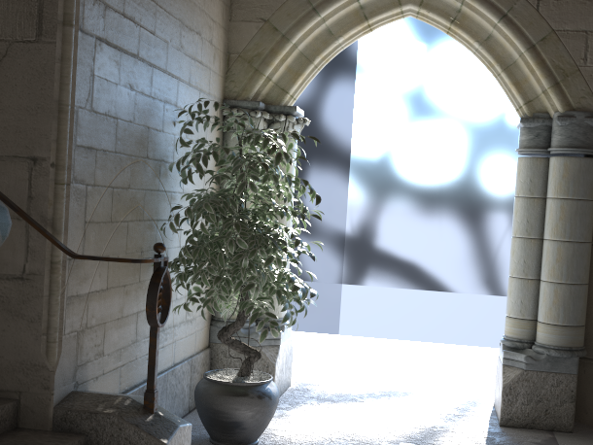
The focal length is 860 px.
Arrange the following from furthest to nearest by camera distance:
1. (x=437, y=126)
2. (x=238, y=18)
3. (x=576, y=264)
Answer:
(x=437, y=126), (x=238, y=18), (x=576, y=264)

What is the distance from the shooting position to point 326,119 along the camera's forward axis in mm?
6799

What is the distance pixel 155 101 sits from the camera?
3862mm

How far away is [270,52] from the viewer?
4.97 metres

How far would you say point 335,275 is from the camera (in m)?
6.79

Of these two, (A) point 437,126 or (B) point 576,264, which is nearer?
(B) point 576,264

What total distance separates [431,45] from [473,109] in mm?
597

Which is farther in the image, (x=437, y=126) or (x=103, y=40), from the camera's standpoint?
(x=437, y=126)

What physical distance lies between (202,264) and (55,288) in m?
0.88

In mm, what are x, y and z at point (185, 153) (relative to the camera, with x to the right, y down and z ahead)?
(-555, -346, 4342)

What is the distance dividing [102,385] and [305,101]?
12.5 ft

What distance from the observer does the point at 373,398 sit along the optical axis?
17.2ft

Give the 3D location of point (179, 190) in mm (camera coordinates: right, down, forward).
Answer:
(-577, -155, 4286)

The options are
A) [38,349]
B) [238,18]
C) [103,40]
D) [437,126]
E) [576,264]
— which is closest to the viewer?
[38,349]

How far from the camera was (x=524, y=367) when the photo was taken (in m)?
4.70

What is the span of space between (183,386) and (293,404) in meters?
0.77

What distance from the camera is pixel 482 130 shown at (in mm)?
6591

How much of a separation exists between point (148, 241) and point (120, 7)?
1040mm

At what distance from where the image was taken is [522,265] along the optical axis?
487 centimetres

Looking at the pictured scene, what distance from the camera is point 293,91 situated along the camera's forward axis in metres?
5.14

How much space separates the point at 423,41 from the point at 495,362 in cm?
262

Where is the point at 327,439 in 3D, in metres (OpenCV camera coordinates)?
(0.15, 1.08, 4.25)

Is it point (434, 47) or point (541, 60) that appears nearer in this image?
point (541, 60)
